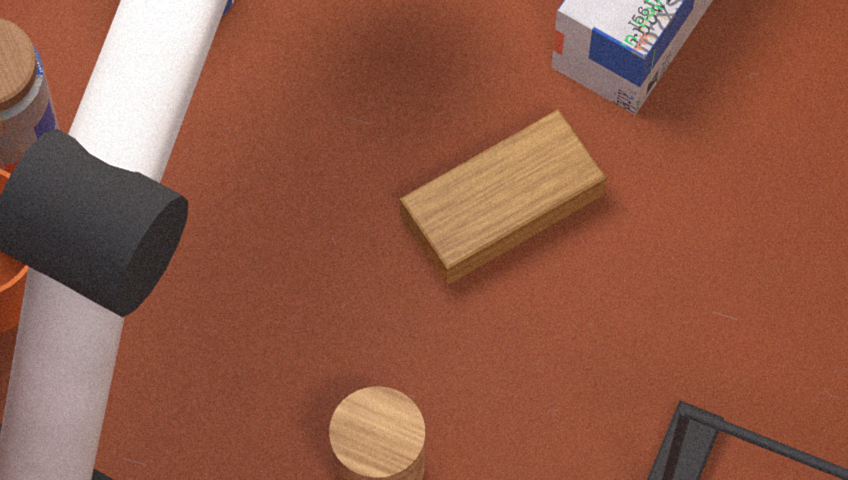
From where this photo was taken, how far away is the block near (502, 197)?
Options: 0.38 m | 1.81 m | 0.83 m | 3.96 m
=> 1.81 m
What's the range from the camera to the cylinder near (377, 437)?
Options: 1.72 m | 0.36 m | 3.73 m | 0.79 m
=> 1.72 m
Is the spot at pixel (139, 269) or is the spot at pixel (168, 170) the farther one from the camera?
Options: the spot at pixel (168, 170) | the spot at pixel (139, 269)
=> the spot at pixel (168, 170)
At what distance from the camera does the spot at pixel (149, 311) appear?
Options: 1.82 m | 3.91 m
=> 1.82 m
what's the real distance the block near (502, 197) to the spot at pixel (168, 170)
Options: 0.33 m | 0.51 m | 0.22 m
=> 0.22 m
Now determine: the spot at pixel (65, 471) or the spot at pixel (798, 156), which is farther from the camera?
Options: the spot at pixel (798, 156) | the spot at pixel (65, 471)
=> the spot at pixel (798, 156)
Based on this photo, what's the distance between the spot at pixel (638, 325) and the spot at pixel (139, 269)?
Options: 0.76 m | 1.28 m | 0.45 m | 0.26 m
=> 0.45 m
What's the depth of the spot at pixel (535, 125) in this frame?
Options: 3.54 m | 1.83 m
=> 1.83 m
